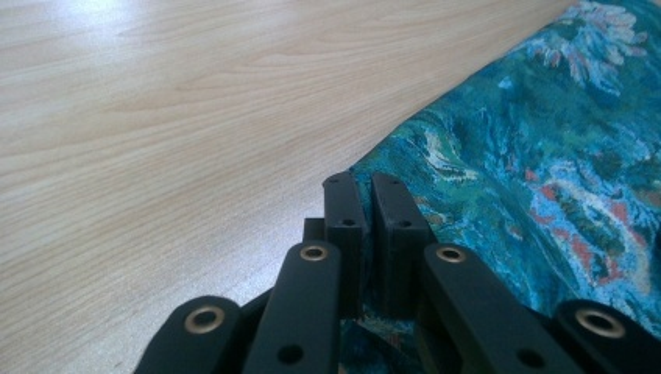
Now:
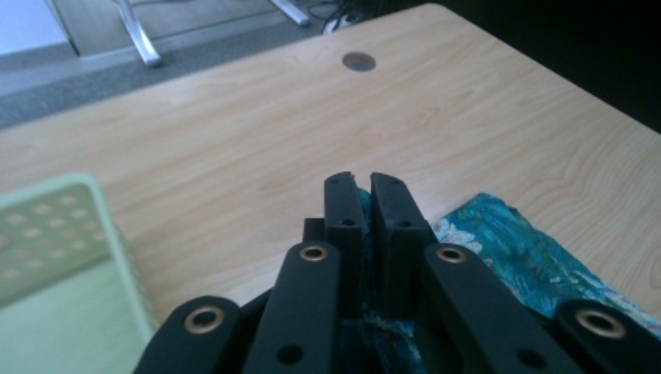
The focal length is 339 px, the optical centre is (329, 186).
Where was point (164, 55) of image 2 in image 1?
out of view
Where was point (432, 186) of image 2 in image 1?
[413, 49]
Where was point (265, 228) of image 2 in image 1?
[117, 90]
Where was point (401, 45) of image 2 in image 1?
out of view
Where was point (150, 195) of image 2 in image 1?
out of view
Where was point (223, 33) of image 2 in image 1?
out of view
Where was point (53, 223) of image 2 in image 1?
out of view
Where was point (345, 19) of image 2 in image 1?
out of view
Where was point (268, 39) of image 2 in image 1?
out of view
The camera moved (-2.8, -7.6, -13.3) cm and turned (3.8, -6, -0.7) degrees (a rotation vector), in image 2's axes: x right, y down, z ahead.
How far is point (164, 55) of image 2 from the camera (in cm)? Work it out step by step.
Match in image 1: out of view, so can't triangulate
Estimated depth ≈ 150.8 cm
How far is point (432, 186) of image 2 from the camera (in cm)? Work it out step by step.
Match in image 1: (413, 49)
Lens distortion: small
Corrected for the turn = (413, 49) rotated by (-3.8, 6, 0.7) degrees = (451, 72)
Disparity in y = 72 − 186 = -114 px
Pixels from centre = 72 − 186 = -114 px
Depth = (focal length × move down − pixels from centre × move ahead) / disparity = (339 × (-7.6) − (-114) × (-13.3)) / (-114) = (-2576.4 − 1516.2) / (-114) = -4092.6 / (-114) = 35.9 cm
